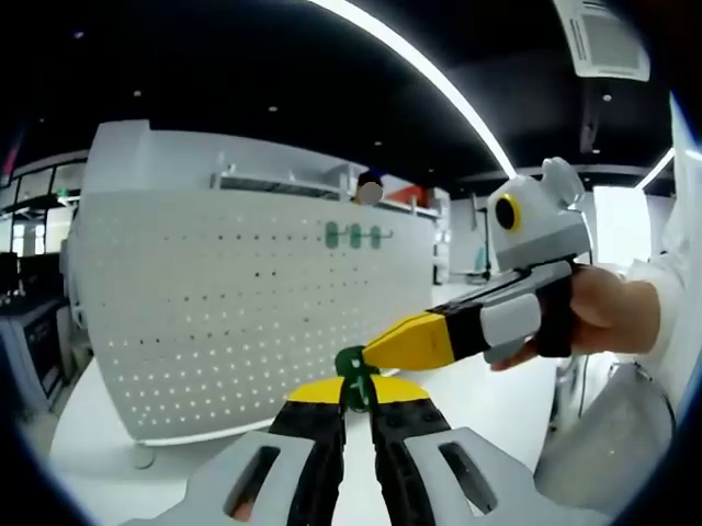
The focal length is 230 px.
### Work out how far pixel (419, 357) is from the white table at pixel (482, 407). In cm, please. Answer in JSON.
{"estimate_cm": 38.2}

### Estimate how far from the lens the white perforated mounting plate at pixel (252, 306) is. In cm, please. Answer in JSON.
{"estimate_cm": 30.2}

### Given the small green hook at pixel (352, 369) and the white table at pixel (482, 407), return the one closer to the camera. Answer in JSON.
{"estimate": "small green hook"}

